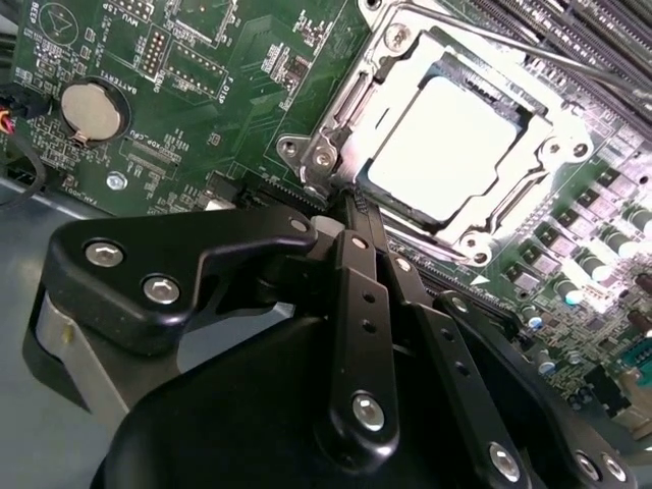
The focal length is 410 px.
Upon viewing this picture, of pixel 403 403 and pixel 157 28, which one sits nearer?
pixel 403 403

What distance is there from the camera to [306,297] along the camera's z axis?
0.114m

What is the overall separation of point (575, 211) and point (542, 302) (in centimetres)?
4.9

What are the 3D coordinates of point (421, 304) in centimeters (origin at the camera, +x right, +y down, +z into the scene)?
(2.5, 1.6, 10.4)

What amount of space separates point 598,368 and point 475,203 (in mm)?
129

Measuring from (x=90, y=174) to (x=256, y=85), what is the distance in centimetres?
7.6

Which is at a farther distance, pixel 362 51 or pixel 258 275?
pixel 362 51

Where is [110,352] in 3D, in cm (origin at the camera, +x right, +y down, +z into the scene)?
(-3.7, 2.0, 7.0)

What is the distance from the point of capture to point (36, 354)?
0.081 metres

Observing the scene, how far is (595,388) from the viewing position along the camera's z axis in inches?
8.13

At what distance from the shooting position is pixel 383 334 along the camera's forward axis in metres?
0.085

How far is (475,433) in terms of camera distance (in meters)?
0.068

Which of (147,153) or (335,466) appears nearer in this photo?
(335,466)

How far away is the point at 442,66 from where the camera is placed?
0.133 metres

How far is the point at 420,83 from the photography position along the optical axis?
135 millimetres

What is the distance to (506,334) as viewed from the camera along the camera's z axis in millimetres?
189

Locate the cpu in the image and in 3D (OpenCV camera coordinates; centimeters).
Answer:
[448,148], at (4.4, -3.3, 14.4)

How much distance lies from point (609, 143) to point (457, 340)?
112mm
